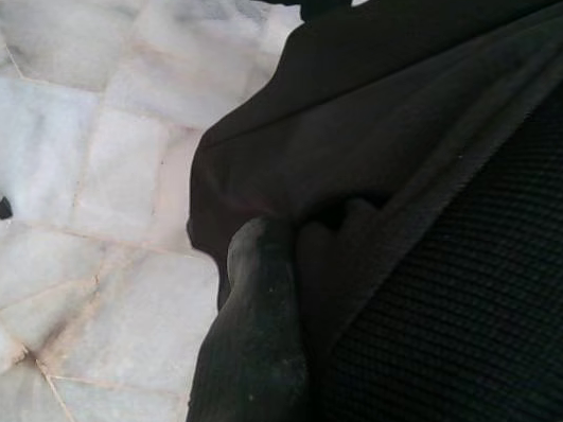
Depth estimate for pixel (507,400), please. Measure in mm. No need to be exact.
66 mm

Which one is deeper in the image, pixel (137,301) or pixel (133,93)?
pixel (133,93)

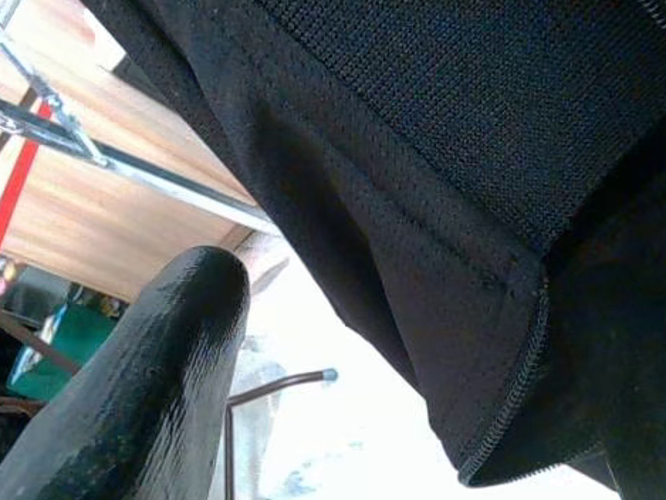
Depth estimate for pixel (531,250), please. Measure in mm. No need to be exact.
87 mm

